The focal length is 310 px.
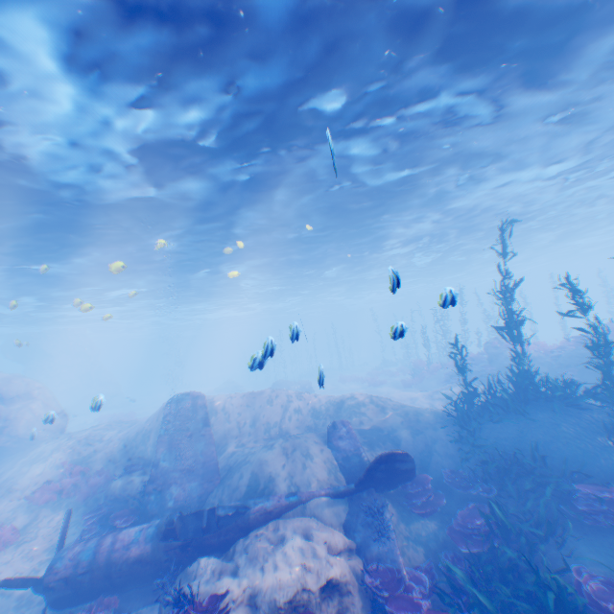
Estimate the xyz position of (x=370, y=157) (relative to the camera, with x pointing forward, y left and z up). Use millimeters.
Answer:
(13016, -2705, 6325)

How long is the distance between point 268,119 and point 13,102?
6.68 meters

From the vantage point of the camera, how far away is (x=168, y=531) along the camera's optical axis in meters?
8.42

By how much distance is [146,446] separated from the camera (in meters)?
15.4

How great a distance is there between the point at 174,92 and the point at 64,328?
50480mm

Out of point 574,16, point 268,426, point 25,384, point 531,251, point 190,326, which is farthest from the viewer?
point 190,326

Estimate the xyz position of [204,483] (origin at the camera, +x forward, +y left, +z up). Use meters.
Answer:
(11.03, 3.67, -6.33)

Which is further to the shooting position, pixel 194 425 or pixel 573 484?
pixel 194 425

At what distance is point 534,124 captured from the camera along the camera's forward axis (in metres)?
12.4

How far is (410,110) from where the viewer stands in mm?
10523

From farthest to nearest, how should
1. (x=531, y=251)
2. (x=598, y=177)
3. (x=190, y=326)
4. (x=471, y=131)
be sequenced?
(x=190, y=326), (x=531, y=251), (x=598, y=177), (x=471, y=131)

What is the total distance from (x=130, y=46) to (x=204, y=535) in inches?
490

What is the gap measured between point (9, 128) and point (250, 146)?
6.90 m

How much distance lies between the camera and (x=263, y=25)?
7.00m

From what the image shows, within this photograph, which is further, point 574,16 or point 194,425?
point 194,425

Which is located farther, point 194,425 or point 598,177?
point 598,177

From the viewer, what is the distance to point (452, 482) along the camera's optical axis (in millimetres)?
10039

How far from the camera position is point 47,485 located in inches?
547

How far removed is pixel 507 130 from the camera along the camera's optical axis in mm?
12586

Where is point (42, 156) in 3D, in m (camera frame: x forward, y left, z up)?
(10.05, 8.65, 4.91)

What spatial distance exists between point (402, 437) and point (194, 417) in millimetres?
8777

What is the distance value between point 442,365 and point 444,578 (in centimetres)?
2197

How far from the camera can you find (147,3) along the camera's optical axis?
20.4ft
